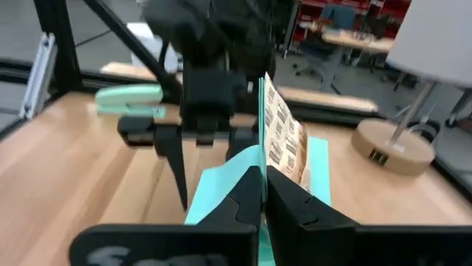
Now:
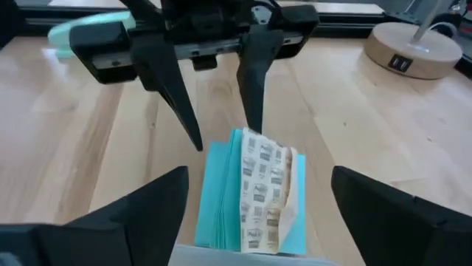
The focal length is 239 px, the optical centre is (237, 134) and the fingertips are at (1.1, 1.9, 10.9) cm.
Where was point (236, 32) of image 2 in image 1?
[228, 128]
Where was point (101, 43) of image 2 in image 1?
[136, 128]
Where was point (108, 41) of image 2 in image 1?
[141, 128]
